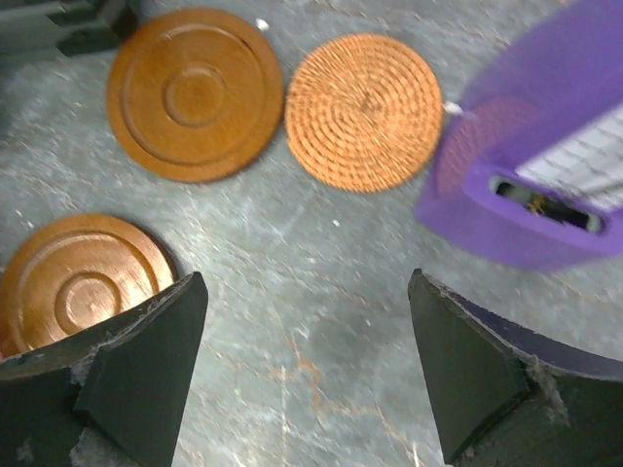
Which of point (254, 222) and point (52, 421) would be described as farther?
point (254, 222)

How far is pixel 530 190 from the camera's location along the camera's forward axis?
19.4cm

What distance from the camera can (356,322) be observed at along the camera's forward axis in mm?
253

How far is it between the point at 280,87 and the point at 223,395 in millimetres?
190

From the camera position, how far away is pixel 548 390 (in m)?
0.063

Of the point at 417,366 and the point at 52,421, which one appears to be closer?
the point at 52,421

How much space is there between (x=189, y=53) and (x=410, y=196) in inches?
6.42

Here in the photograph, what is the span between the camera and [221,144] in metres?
0.254

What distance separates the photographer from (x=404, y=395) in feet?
0.818

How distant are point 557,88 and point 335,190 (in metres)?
0.133

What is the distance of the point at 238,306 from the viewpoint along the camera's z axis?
0.838 feet

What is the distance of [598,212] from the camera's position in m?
0.187

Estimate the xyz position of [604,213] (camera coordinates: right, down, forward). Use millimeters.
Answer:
(131, -9, 186)

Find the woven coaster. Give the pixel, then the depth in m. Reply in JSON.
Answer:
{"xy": [362, 109], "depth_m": 0.257}

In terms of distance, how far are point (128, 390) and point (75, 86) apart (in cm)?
25.0

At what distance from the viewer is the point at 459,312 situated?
10.3 centimetres

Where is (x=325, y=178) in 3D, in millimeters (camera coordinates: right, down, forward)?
(9, -33, 255)
